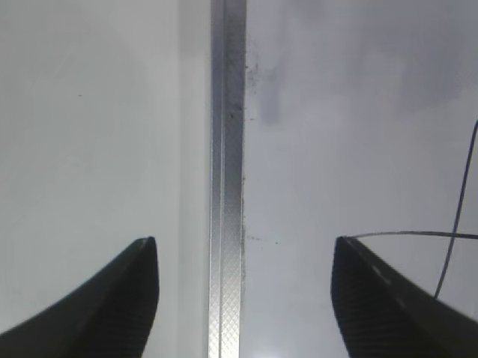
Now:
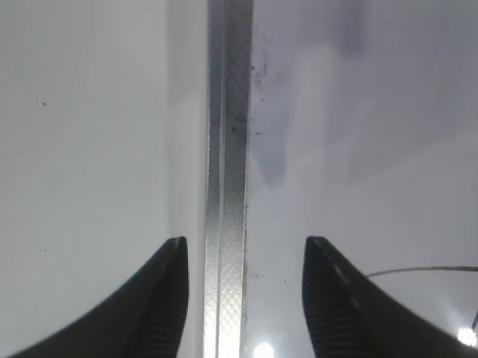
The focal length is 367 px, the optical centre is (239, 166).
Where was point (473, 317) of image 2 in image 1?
[439, 277]
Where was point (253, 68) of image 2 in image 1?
[247, 67]
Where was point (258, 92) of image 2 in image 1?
[251, 86]
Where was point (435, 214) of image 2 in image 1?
[399, 186]
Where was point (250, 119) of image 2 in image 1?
[245, 108]
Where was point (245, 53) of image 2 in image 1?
[240, 55]
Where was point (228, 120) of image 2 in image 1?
[227, 109]
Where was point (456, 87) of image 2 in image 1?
[411, 81]
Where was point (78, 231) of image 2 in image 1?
[107, 200]
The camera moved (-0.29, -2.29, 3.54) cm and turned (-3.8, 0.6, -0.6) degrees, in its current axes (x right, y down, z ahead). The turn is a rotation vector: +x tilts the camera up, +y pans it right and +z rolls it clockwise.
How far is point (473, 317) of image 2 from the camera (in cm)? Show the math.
Match in image 1: (439, 277)
Lens distortion: small
Without the rotation = (439, 277) rotated by (3.8, -0.6, 0.6) degrees = (430, 252)
Disparity in y = 252 - 317 = -65 px
Pixels from centre = 252 - 166 = 86 px
Depth = (focal length * move down - pixels from centre * move ahead) / disparity = (367 * (-2.29) - 86 * 3.54) / (-65) = (-840.43 - 304.44) / (-65) = -1144.87 / (-65) = 17.6 cm
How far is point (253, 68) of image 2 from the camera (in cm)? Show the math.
Match in image 1: (247, 67)
Lens distortion: small
Without the rotation = (247, 67) rotated by (3.8, -0.6, 0.6) degrees = (244, 40)
Disparity in y = 40 - 68 = -28 px
Pixels from centre = 40 - 166 = -126 px
Depth = (focal length * move down - pixels from centre * move ahead) / disparity = (367 * (-2.29) - (-126) * 3.54) / (-28) = (-840.43 - (-446.04)) / (-28) = -394.39 / (-28) = 14.1 cm
